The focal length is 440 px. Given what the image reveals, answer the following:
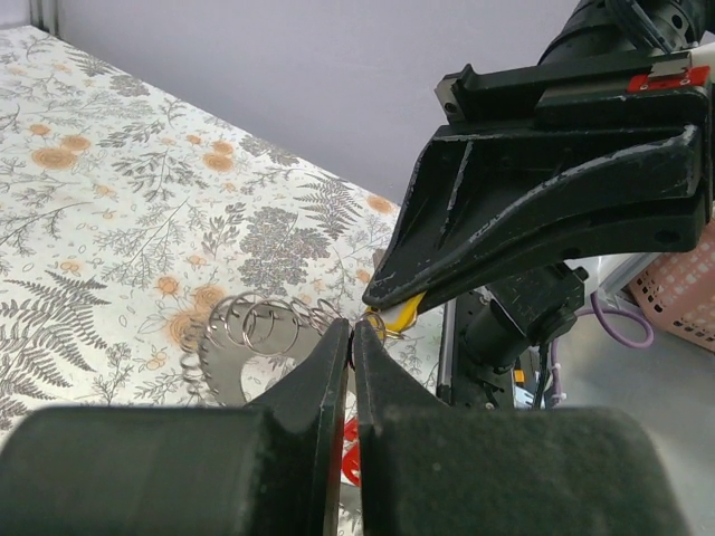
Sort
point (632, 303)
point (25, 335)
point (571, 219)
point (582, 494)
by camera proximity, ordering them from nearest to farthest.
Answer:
1. point (582, 494)
2. point (571, 219)
3. point (25, 335)
4. point (632, 303)

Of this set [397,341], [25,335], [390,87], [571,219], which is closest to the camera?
[571,219]

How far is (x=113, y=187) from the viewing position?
0.467 meters

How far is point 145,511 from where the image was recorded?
30 mm

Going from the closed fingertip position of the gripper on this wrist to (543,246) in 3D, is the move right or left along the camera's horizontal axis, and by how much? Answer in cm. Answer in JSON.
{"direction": "right", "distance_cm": 7.3}

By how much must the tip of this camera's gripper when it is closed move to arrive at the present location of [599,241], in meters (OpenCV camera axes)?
(0.093, -0.031, 0.012)

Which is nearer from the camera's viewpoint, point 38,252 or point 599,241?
point 599,241

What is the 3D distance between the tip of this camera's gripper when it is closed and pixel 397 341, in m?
0.329

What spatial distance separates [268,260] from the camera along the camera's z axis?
0.480 metres

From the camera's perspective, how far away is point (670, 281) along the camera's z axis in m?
0.696

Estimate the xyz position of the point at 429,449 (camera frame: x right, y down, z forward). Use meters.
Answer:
(0.005, 0.013, 0.033)

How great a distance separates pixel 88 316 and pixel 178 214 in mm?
162

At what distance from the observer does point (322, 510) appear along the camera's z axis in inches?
2.59

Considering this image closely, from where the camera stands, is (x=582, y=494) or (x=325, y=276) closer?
(x=582, y=494)

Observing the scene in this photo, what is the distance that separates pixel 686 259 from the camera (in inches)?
26.62

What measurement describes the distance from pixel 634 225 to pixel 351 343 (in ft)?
0.353

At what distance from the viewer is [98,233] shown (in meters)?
0.414

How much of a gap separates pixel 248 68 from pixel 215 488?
2.444 feet

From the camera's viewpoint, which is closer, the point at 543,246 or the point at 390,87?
the point at 543,246

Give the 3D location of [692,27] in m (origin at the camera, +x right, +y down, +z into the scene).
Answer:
(0.134, -0.099, 0.174)

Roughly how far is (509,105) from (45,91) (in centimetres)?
60.7

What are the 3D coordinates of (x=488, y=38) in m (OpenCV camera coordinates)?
(0.176, -0.322, 0.590)

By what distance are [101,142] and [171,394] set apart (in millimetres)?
348

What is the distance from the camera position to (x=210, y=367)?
361mm

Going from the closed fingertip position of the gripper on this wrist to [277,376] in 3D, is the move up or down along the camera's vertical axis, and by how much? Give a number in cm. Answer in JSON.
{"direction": "down", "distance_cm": 7.2}

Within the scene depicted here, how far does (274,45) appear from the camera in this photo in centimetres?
64.8

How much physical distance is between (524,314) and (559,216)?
0.265 meters
